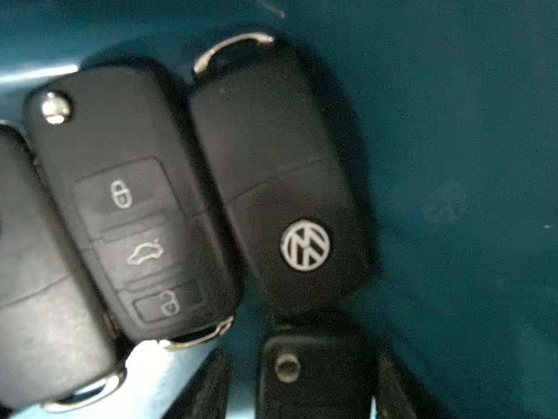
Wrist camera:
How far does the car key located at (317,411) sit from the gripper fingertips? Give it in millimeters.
I'd put it at 13 mm.
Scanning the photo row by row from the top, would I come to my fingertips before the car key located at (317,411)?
Yes.
